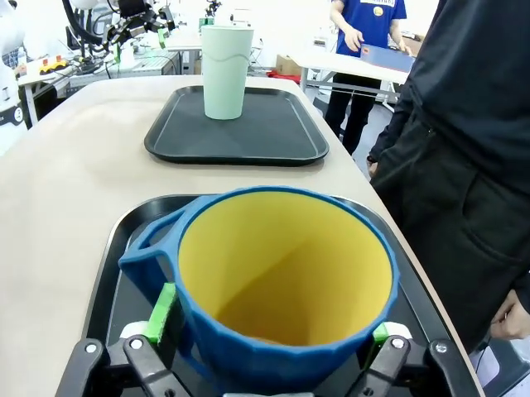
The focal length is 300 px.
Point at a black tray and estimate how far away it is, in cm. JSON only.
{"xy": [275, 132], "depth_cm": 47.4}
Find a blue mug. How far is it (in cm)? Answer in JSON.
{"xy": [286, 275], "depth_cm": 14.2}
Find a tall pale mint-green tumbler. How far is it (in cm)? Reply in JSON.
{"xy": [227, 45], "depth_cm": 41.2}
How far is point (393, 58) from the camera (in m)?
1.362
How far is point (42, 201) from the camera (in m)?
0.290
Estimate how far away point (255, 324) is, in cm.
16.2
